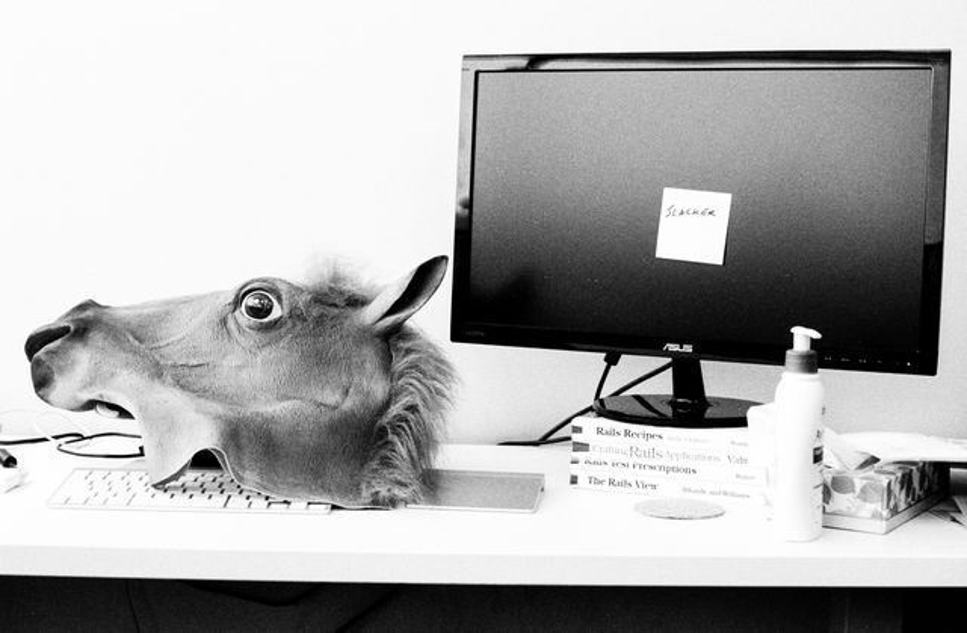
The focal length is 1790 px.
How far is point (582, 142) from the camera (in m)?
2.001
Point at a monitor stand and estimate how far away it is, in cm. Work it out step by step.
Position in the image: (677, 404)
Endpoints: (594, 404), (757, 402)
Apparent size = √((757 − 594)² + (404 − 402)²) = 163 px
Physical size ≈ 18.1 cm
Distance = focal length × physical size / apparent size = 1790 × 18.1 / 163 = 198.8 cm
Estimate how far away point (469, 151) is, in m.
2.037
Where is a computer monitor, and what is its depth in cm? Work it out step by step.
Position in the image: (704, 210)
Endpoints: (460, 210), (940, 210)
Apparent size = 940 − 460 = 480 px
Physical size ≈ 52.5 cm
Distance = focal length × physical size / apparent size = 1790 × 52.5 / 480 = 195.8 cm
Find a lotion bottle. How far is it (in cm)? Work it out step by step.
Position in the image: (798, 443)
Endpoints: (797, 540), (801, 327)
Apparent size = √((801 − 797)² + (540 − 327)²) = 213 px
Physical size ≈ 20.3 cm
Distance = focal length × physical size / apparent size = 1790 × 20.3 / 213 = 170.6 cm
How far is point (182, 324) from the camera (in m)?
1.902
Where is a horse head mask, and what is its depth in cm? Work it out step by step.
Position in the image: (265, 384)
Endpoints: (29, 357), (446, 402)
Apparent size = √((446 − 29)² + (402 − 357)²) = 419 px
Physical size ≈ 43.8 cm
Distance = focal length × physical size / apparent size = 1790 × 43.8 / 419 = 187.1 cm
